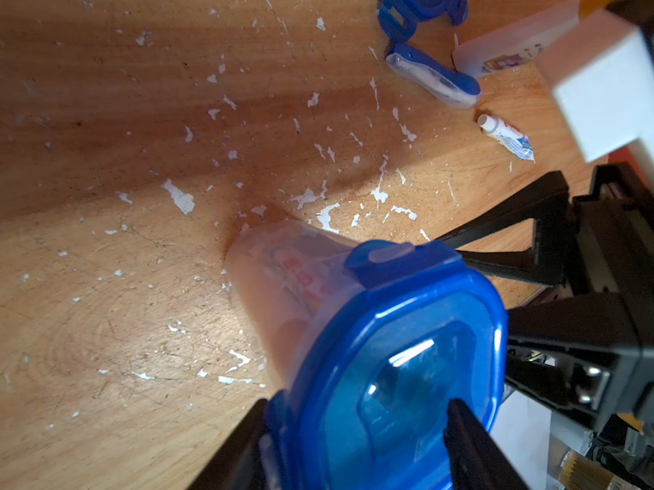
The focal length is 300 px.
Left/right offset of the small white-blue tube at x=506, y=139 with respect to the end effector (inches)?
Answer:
right by 5.8
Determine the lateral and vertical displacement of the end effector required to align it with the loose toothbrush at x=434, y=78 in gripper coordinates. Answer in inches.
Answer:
right by 2.3, up by 3.5
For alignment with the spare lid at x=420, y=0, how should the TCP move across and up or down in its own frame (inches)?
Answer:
right by 1.7, up by 5.5
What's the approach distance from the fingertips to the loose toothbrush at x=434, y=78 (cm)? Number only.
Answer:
21.2
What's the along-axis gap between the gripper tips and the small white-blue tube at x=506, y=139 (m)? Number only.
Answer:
0.262
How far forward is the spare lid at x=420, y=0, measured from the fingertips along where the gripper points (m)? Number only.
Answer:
0.223
